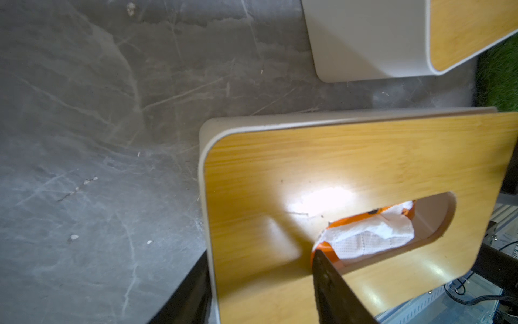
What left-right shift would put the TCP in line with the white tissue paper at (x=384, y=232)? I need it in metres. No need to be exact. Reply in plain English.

To be in line with the white tissue paper, the fingertips should slide 0.08 m to the right.

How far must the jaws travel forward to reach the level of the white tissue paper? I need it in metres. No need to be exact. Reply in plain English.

Projected onto the approach axis, the distance from the fingertips to the white tissue paper comes to 0.02 m.

